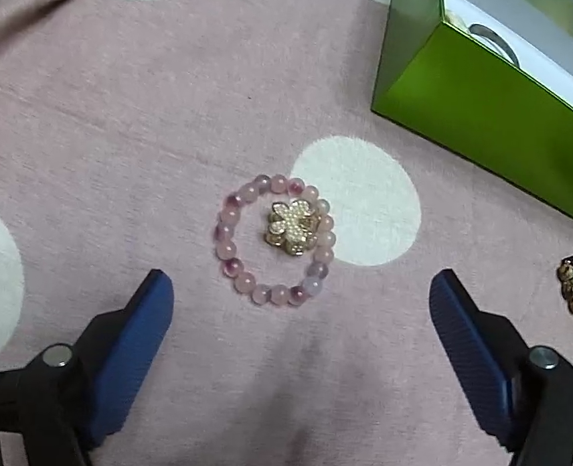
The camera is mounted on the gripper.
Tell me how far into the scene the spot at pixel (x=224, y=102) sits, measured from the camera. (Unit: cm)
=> 19.2
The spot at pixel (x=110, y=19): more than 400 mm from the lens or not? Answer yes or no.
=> no
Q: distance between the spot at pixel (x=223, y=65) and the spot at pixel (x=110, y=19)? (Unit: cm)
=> 6.9
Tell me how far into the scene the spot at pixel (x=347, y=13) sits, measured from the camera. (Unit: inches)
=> 9.8
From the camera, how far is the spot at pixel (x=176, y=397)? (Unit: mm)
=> 141
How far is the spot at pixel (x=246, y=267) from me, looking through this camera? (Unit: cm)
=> 16.8
